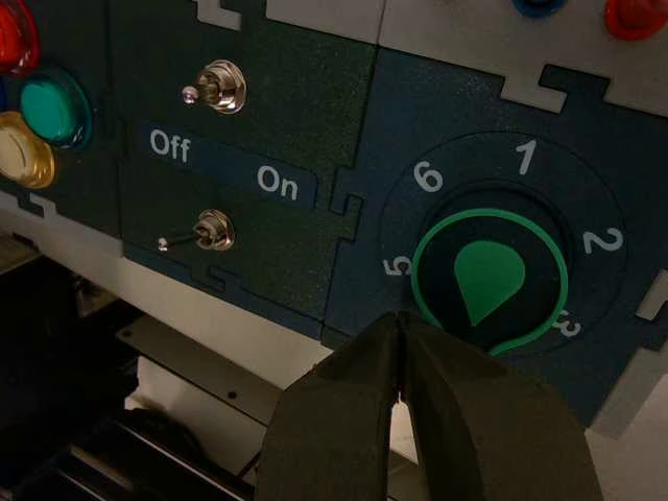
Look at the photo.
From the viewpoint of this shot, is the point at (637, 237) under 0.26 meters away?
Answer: yes
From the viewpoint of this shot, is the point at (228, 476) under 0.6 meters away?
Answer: yes
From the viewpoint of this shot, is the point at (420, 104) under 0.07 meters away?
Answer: no
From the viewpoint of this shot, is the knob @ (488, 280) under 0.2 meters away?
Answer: yes
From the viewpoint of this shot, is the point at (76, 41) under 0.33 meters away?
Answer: yes
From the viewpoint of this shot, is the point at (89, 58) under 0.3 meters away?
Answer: yes
